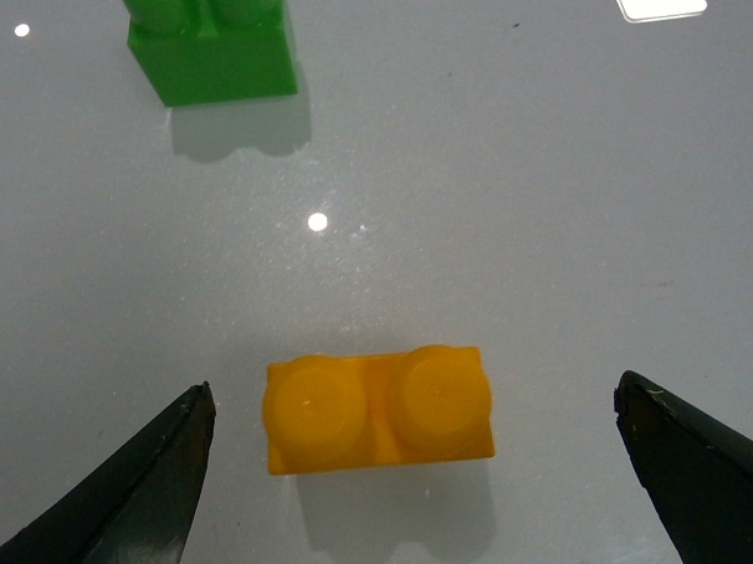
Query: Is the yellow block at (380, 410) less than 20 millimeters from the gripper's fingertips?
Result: no
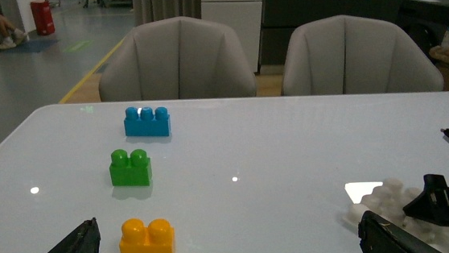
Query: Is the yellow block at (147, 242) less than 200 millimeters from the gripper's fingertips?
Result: no
